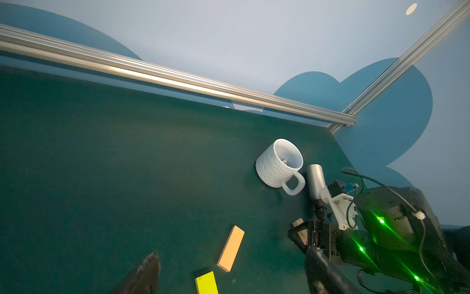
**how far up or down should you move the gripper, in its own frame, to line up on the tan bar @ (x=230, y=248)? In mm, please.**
It's 188 mm down.

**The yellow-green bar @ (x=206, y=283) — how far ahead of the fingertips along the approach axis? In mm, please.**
95 mm.

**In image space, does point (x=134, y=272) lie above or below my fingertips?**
In the image, point (x=134, y=272) is below the fingertips.

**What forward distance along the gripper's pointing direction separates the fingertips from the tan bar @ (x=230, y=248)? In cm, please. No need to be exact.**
15 cm or so.

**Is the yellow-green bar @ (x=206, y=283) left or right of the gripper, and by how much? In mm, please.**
40 mm left, approximately.

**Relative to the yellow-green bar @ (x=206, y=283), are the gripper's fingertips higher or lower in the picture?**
In the picture, the gripper's fingertips appear higher than the yellow-green bar @ (x=206, y=283).

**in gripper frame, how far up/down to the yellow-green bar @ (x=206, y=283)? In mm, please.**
The gripper should go 195 mm down.

